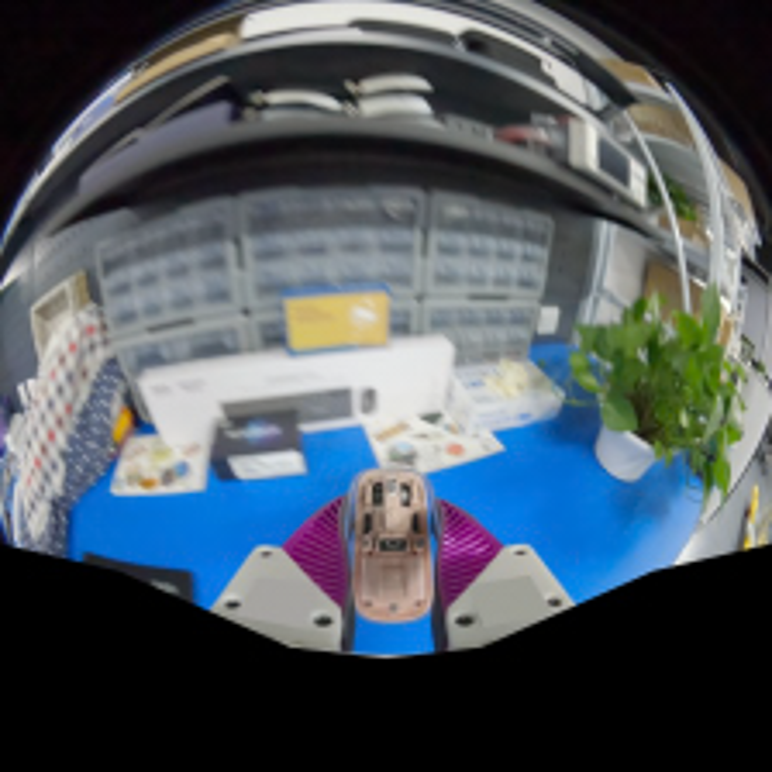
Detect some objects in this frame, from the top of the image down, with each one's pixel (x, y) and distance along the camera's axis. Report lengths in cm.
- clear plastic box: [291, 239], 39.4 cm
- clear plastic box: [473, 246], 47.7 cm
- clear plastic box: [177, 267], 35.9 cm
- clear plastic box: [404, 315], 51.5 cm
- yellow box: [349, 318], 42.2 cm
- clear plastic box: [477, 329], 57.8 cm
- clear plastic box: [229, 336], 44.3 cm
- white keyboard box: [408, 377], 50.2 cm
- clear plastic box: [480, 408], 48.0 cm
- sticker sheet: [432, 442], 49.6 cm
- black box: [263, 442], 40.8 cm
- sticker sheet: [146, 466], 38.9 cm

